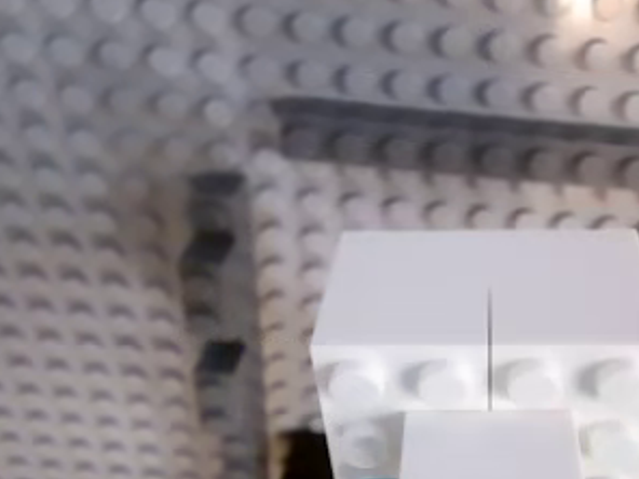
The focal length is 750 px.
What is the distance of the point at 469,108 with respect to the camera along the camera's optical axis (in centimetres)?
12.2

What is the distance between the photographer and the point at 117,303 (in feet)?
0.505

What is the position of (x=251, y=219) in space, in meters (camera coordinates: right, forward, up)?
(-0.012, 0.140, 0.003)

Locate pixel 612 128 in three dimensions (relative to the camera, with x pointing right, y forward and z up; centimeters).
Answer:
(4.7, 11.8, 1.8)

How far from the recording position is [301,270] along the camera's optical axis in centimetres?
14.3

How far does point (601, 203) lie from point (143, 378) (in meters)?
0.098

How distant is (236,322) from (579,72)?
0.071 m

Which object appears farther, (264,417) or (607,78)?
(264,417)

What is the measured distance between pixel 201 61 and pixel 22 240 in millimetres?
51

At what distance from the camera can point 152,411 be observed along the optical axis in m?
0.167

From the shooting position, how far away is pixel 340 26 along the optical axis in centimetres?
12.0

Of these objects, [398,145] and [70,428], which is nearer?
[398,145]

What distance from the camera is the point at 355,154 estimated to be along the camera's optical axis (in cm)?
11.8

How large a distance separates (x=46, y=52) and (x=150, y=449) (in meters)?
0.087

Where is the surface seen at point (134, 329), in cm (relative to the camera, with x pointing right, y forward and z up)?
(-3.6, 15.6, -1.8)

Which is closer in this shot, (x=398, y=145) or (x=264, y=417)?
(x=398, y=145)

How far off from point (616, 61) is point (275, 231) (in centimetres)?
6.4

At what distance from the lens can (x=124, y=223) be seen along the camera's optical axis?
0.144 metres

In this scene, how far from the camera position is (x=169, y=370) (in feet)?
0.526

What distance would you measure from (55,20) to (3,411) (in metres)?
0.088

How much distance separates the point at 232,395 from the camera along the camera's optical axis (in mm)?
138
